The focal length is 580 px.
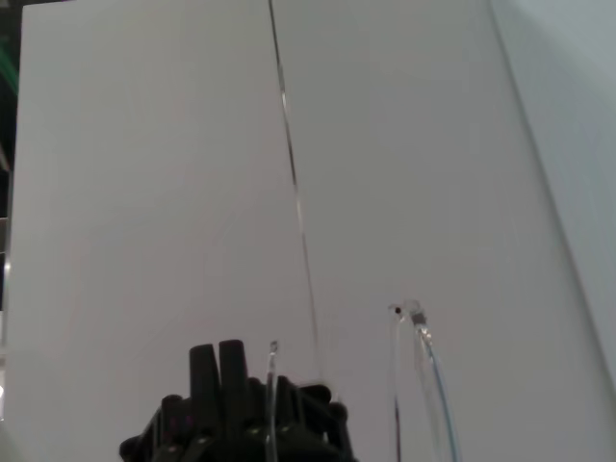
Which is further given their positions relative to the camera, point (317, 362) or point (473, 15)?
point (473, 15)

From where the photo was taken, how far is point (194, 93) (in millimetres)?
845

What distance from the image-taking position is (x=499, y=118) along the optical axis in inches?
33.70

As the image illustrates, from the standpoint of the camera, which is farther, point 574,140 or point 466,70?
point 466,70

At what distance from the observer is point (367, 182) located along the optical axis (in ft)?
2.67

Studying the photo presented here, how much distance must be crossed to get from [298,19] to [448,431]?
0.62 m

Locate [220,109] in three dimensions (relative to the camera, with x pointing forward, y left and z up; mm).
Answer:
(839, 134, 177)

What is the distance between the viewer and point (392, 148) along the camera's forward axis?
0.83 metres

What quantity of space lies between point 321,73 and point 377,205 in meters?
0.22

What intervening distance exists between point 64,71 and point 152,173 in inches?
8.08

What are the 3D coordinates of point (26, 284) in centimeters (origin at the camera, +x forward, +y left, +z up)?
(75.2, 36.8, -6.6)

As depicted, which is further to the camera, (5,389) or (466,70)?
(466,70)

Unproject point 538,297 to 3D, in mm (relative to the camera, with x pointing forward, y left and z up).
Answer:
(784, -299, -87)

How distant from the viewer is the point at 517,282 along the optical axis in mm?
787

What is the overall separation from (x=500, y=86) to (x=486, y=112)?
5.1 cm

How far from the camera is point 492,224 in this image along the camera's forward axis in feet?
2.64

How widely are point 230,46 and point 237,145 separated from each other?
162 millimetres

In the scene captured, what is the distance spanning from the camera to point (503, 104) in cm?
86.4

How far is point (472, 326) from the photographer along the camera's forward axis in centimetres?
76.8

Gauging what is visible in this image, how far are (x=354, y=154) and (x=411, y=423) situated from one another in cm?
36.6

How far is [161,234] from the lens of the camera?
0.78 metres
